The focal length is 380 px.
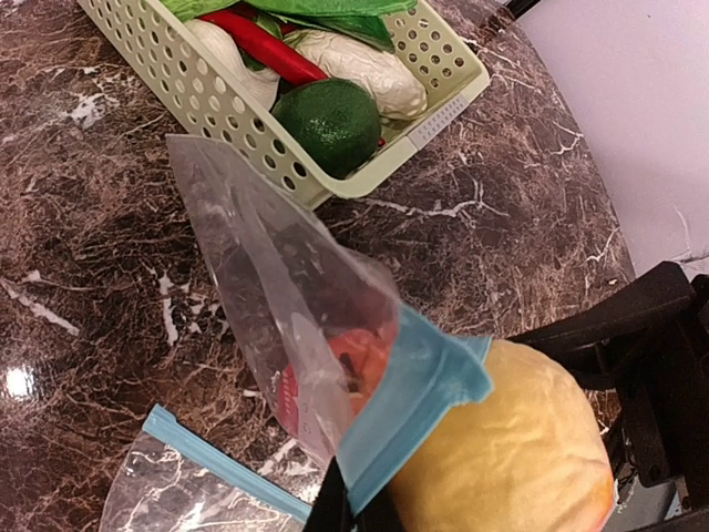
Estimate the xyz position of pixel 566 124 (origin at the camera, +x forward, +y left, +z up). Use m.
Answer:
(0.526, -0.367, 0.236)

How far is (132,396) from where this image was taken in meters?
0.173

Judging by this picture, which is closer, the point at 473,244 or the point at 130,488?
the point at 130,488

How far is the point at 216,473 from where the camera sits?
179 mm

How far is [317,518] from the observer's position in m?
0.063

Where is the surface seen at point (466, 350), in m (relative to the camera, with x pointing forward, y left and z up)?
(0.095, -0.032, -0.022)

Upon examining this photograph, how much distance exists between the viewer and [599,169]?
0.600m

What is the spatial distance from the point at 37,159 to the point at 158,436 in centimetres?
17.8

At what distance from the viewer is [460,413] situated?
0.266 feet

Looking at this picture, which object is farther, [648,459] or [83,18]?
[83,18]

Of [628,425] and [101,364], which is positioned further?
[101,364]

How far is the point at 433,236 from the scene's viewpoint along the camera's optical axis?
11.87 inches

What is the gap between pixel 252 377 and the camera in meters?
0.207

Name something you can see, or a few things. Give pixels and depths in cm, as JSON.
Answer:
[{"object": "round green fruit", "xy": [326, 123], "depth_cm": 19.6}]

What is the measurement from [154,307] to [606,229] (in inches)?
23.86

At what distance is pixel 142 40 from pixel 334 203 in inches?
6.68

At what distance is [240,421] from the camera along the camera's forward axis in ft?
0.649

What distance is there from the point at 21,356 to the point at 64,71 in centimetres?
18.7
